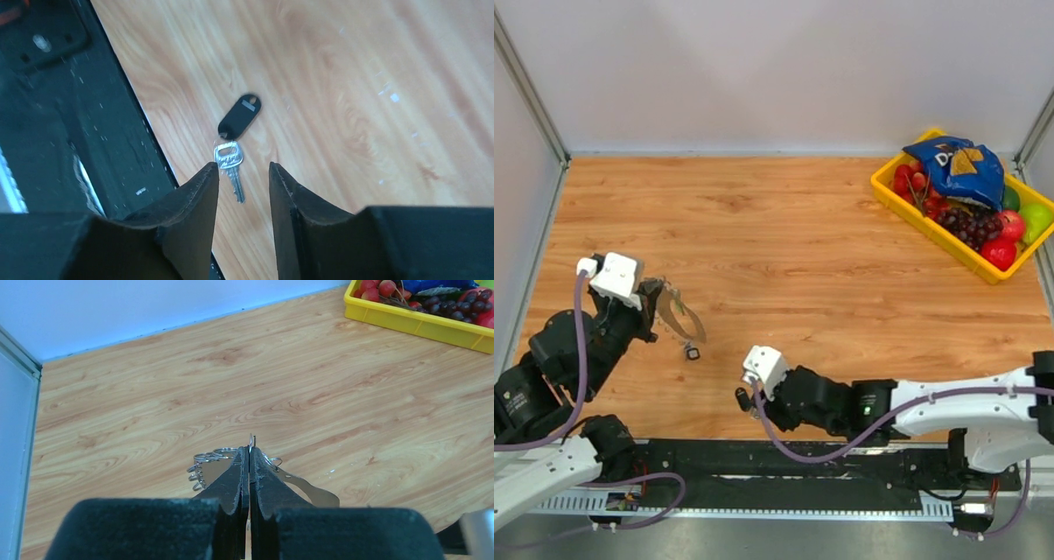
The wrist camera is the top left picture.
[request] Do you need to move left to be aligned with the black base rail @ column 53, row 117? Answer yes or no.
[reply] yes
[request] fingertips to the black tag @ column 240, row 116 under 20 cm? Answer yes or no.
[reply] yes
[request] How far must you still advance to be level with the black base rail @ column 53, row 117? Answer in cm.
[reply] Estimated 7.0 cm.
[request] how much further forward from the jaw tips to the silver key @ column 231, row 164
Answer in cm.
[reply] Roughly 4.2 cm ahead of the tips.
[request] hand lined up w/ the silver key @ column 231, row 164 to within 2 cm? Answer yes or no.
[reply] no
